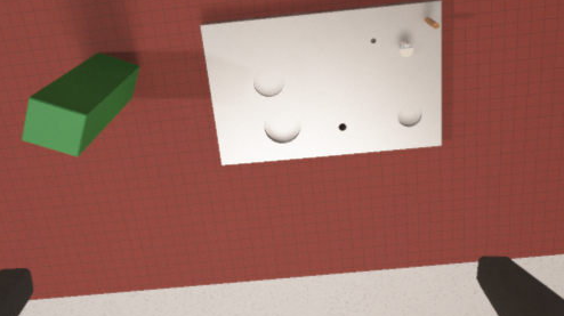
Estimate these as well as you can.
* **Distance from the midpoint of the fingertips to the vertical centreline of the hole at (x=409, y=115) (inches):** 5.0 inches
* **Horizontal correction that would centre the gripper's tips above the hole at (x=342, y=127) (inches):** 3.7 inches
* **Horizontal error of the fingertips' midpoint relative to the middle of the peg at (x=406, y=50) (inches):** 3.9 inches
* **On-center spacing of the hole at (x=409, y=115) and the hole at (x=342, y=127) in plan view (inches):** 2.2 inches
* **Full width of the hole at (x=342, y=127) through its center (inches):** 0.3 inches
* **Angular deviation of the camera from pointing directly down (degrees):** 24 deg
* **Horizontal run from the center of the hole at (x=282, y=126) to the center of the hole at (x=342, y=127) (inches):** 2.0 inches
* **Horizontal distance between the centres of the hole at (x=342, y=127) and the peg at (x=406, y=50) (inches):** 3.2 inches
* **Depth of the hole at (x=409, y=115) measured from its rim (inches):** 0.2 inches
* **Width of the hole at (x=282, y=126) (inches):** 1.2 inches
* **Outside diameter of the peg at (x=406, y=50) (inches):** 0.4 inches
